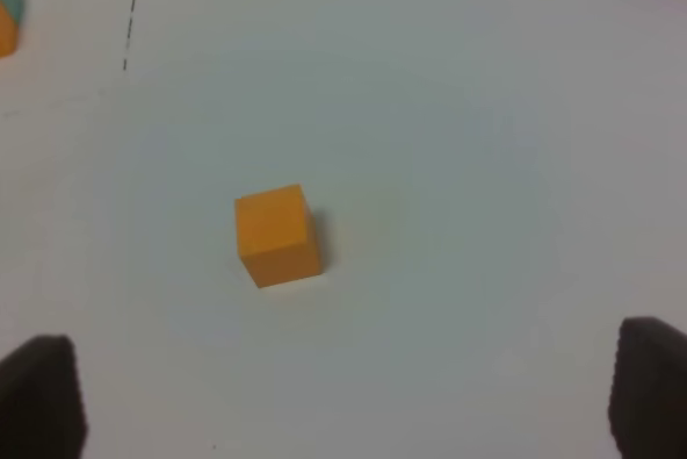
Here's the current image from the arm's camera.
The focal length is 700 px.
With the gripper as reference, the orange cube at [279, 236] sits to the left.
